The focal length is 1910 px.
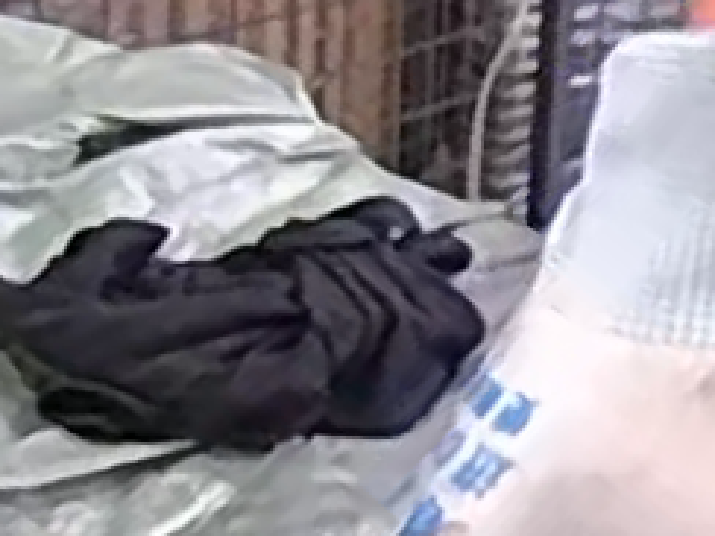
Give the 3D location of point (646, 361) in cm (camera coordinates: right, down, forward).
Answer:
(4.2, 1.4, 28.9)

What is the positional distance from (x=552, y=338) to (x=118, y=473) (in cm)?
37.9

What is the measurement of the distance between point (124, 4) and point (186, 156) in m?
0.67

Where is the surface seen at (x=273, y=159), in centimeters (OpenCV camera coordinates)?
(-4.1, -5.3, 93.3)

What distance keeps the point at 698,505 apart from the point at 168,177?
24.88 inches

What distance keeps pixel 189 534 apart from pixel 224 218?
10.66 inches

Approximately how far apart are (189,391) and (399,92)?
115.1 cm

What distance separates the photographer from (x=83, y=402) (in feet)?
2.24

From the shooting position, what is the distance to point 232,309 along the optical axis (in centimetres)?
70.3

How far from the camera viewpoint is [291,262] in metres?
0.75

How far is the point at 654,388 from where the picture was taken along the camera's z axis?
0.29 meters

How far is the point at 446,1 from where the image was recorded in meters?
1.82

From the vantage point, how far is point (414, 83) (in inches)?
71.77

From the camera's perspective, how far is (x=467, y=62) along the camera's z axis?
6.110ft

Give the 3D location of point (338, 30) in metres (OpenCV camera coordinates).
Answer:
(-0.018, -0.213, 1.728)

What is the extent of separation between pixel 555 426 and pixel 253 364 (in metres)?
0.41

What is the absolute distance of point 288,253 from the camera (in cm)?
75.7

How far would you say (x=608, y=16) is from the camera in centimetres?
190.4
